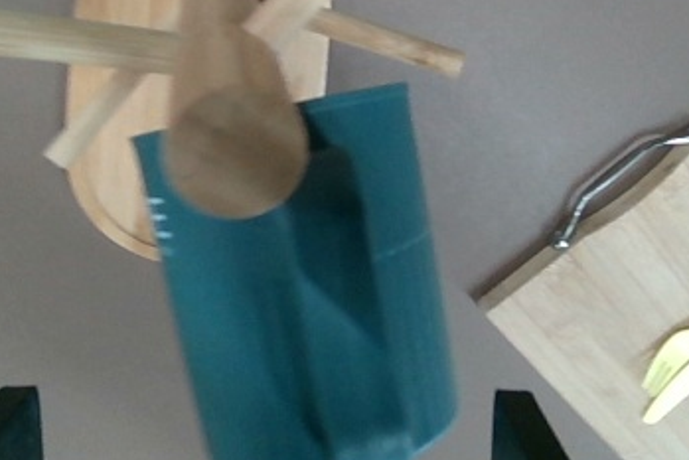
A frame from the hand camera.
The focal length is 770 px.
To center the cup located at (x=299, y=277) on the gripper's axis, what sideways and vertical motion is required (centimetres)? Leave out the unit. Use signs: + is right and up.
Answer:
[0.7, 3.3]
